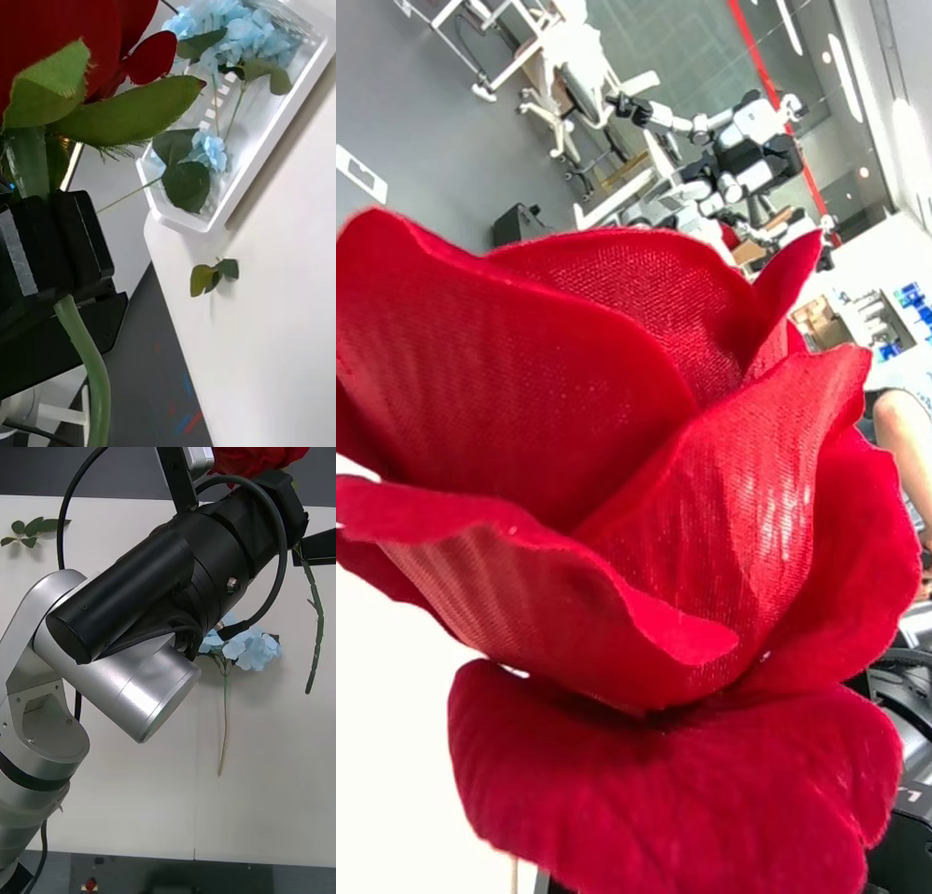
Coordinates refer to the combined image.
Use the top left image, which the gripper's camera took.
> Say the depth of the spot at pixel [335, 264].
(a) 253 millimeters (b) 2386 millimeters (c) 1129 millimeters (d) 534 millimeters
d
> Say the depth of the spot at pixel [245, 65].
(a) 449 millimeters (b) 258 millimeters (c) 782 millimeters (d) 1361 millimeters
c
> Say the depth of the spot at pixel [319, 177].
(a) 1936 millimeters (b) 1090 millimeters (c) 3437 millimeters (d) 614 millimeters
d
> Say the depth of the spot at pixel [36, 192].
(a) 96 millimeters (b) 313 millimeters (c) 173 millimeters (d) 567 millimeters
a
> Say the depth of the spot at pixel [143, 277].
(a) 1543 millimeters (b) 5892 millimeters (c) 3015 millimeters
c
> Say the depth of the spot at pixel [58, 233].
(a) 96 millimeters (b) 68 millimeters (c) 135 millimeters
a
